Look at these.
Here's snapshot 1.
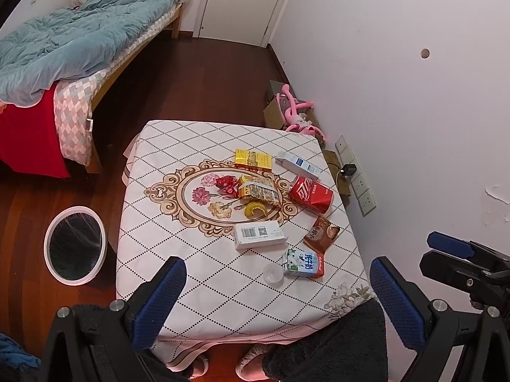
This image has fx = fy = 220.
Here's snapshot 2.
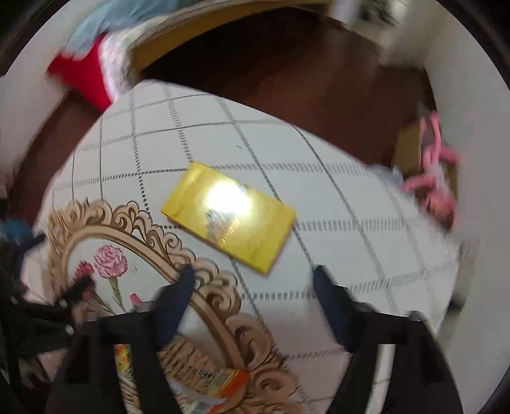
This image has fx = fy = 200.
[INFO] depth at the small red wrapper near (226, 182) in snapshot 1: 0.52 meters
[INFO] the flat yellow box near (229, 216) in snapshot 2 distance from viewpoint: 0.15 meters
